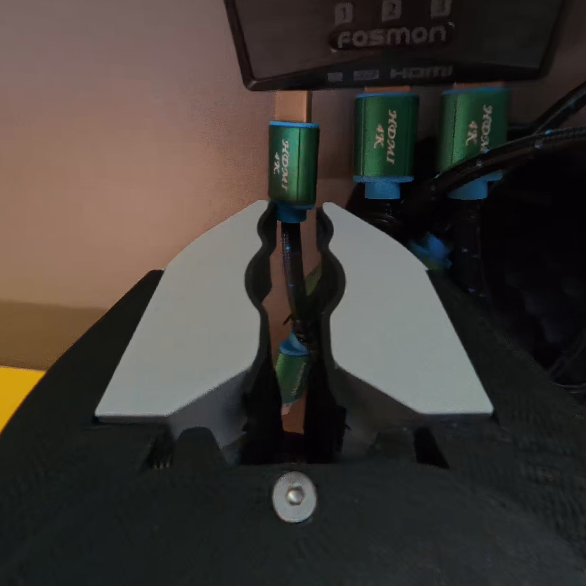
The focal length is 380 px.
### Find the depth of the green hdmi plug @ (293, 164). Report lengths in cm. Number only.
11.5

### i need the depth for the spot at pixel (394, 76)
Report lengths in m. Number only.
0.101

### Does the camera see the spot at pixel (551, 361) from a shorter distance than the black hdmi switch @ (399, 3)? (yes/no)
no

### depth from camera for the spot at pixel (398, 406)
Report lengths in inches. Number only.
2.7

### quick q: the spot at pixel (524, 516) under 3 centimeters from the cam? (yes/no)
no

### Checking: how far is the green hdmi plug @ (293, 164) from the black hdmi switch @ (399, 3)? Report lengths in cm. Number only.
5.3

